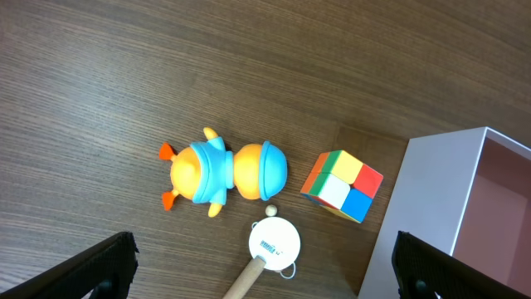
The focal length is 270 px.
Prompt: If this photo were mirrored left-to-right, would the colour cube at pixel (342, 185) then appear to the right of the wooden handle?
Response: No.

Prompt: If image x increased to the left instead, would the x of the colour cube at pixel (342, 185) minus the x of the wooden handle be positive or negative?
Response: Negative.

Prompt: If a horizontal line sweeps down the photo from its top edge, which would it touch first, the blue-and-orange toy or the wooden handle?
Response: The blue-and-orange toy.

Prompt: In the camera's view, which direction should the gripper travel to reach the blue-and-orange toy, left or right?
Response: Left.

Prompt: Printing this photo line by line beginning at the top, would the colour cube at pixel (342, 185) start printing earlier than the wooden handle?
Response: Yes.

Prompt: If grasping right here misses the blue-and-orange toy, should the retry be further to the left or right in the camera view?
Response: Left.

